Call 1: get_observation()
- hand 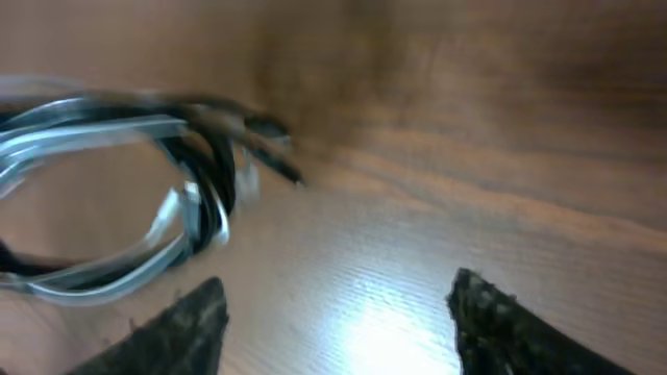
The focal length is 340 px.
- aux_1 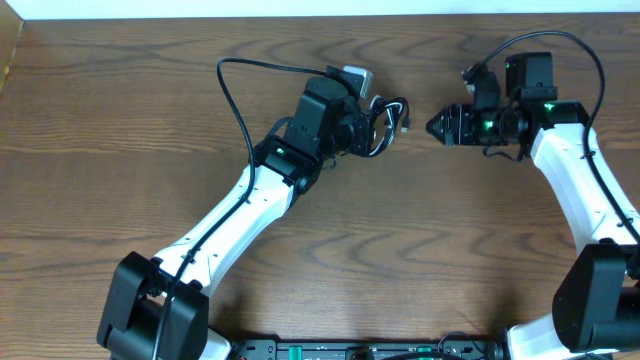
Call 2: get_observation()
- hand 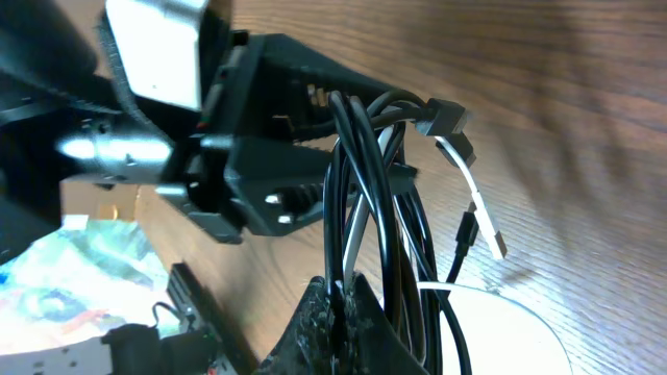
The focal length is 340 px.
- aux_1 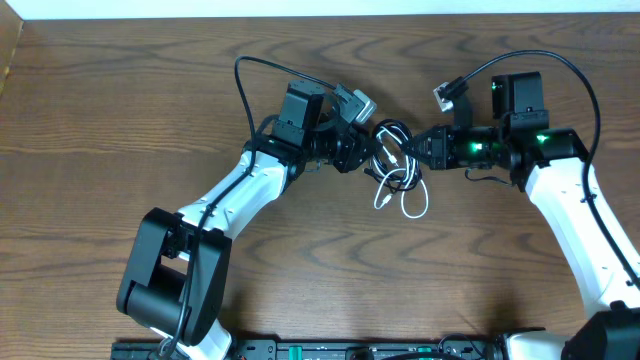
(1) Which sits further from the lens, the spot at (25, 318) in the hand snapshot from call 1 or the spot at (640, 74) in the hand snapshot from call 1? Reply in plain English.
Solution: The spot at (25, 318) in the hand snapshot from call 1 sits farther back.
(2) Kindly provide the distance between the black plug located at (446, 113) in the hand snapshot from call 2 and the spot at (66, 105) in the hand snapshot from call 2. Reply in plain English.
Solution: They're about 0.177 m apart.
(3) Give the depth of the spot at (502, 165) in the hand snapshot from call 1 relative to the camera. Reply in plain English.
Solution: Close to 0.200 m.
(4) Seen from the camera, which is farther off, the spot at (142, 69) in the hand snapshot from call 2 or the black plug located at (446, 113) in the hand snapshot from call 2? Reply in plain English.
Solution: the black plug located at (446, 113) in the hand snapshot from call 2
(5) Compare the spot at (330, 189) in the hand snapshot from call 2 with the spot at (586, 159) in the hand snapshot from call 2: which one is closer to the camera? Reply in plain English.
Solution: It looks like the spot at (330, 189) in the hand snapshot from call 2 is nearer.
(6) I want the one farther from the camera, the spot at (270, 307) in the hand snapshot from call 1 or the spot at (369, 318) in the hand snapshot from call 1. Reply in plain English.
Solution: That would be the spot at (270, 307) in the hand snapshot from call 1.
